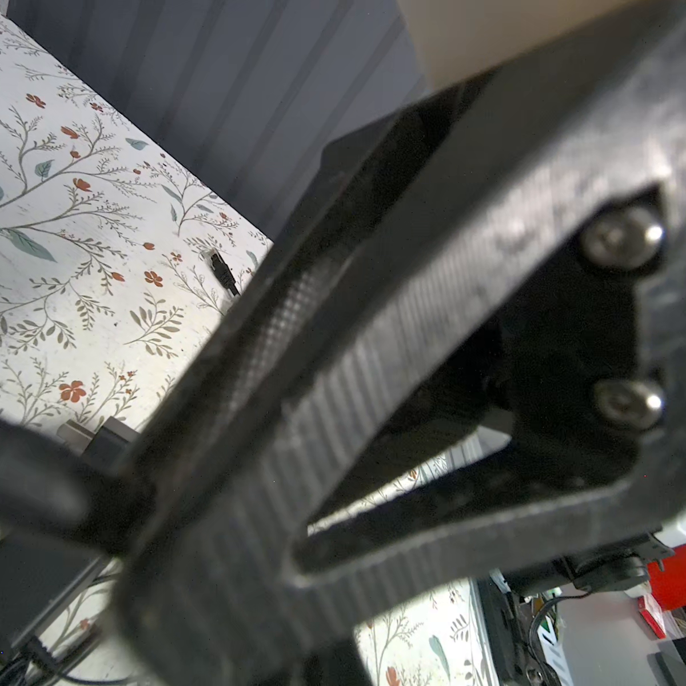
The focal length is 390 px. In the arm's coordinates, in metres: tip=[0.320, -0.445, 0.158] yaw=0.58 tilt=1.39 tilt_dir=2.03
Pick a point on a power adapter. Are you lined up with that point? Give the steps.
Power adapter: at (17, 587)
Going straight down, the gripper lands at: (298, 565)
Offset right in the picture ≈ -0.052 m
Offset up in the picture ≈ 0.019 m (as if seen from straight overhead; perspective puts the point's pixel below the landing spot)
Picture right, in the arm's axes = (cos(yaw), sin(yaw)) = (cos(0.58), sin(0.58)) = (0.836, 0.548)
Picture up, in the arm's axes = (-sin(yaw), cos(yaw)) = (-0.548, 0.836)
Move = offset right × picture right + offset up × picture up = -0.052 × (0.836, 0.548) + 0.019 × (-0.548, 0.836) = (-0.054, -0.013) m
New position = tip + move = (0.320, -0.445) + (-0.054, -0.013) = (0.266, -0.458) m
Distance to move = √((-0.054)² + (-0.013)²) = 0.056 m
Lined up (within 0.02 m)? 0.056 ≥ 0.02, so no
